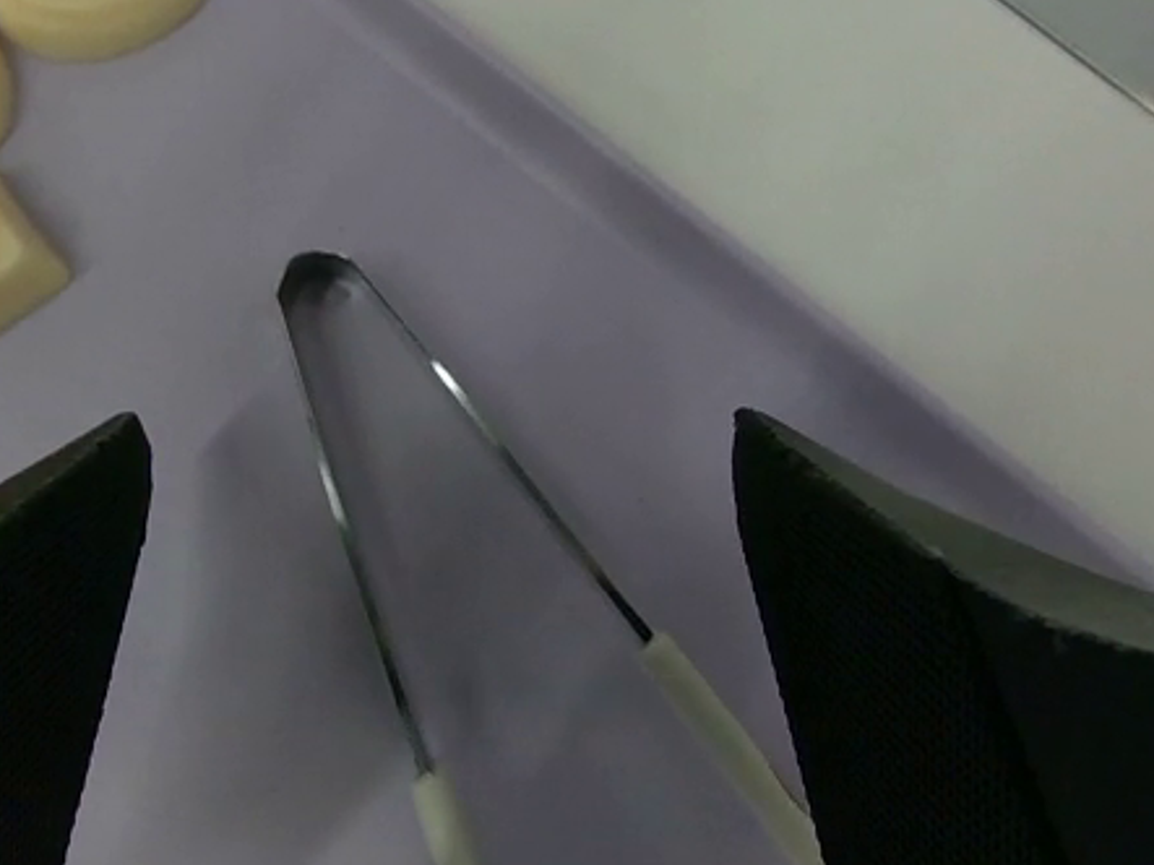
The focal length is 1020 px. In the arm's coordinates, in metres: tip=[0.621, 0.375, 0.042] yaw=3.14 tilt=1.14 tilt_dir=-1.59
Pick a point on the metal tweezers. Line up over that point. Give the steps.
Metal tweezers: at (446, 832)
Going straight down, the gripper lands at: (435, 459)
Error right in the image ≈ 0.001 m
Error up in the image ≈ -0.056 m
Image right, in the arm's axes = (cos(yaw), sin(yaw)) = (cos(3.14), sin(3.14)) = (-1.000, 0.002)
Image up, in the arm's axes = (-sin(yaw), cos(yaw)) = (-0.002, -1.000)
Move = error right * image right + error up * image up = 0.001 * (-1.000, 0.002) + (-0.056) * (-0.002, -1.000) = (-0.001, 0.056) m
Target = tip + move = (0.621, 0.375) + (-0.001, 0.056) = (0.620, 0.431) m
Length of the move = sqrt((-0.001)^2 + 0.056^2) = 0.056 m
Lined up already (within 0.02 m)? 0.056 >= 0.02, so no
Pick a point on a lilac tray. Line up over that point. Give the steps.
Lilac tray: at (319, 110)
Going straight down, the gripper lands at: (435, 459)
Error right in the image ≈ -0.021 m
Error up in the image ≈ 0.062 m
Image right, in the arm's axes = (cos(yaw), sin(yaw)) = (cos(3.14), sin(3.14)) = (-1.000, 0.002)
Image up, in the arm's axes = (-sin(yaw), cos(yaw)) = (-0.002, -1.000)
Move = error right * image right + error up * image up = -0.021 * (-1.000, 0.002) + 0.062 * (-0.002, -1.000) = (0.021, -0.062) m
Target = tip + move = (0.621, 0.375) + (0.021, -0.062) = (0.642, 0.313) m
Length of the move = sqrt(0.021^2 + (-0.062)^2) = 0.065 m
Lined up already (within 0.02 m)? 0.065 >= 0.02, so no
